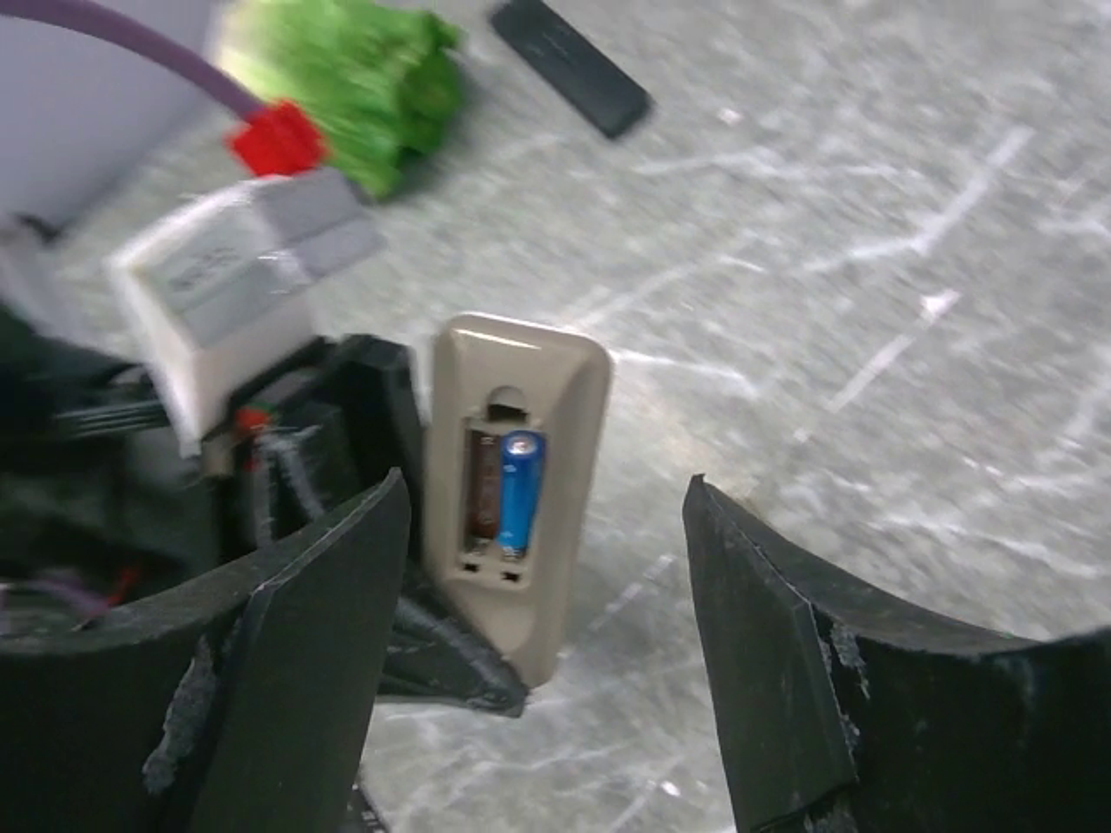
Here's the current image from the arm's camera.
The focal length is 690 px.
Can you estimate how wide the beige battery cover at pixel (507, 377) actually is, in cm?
4.8 centimeters
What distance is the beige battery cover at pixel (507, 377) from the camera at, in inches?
7.0 inches
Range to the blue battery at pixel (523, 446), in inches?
7.1 inches
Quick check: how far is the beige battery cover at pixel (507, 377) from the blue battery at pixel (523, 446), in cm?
1.9 centimeters
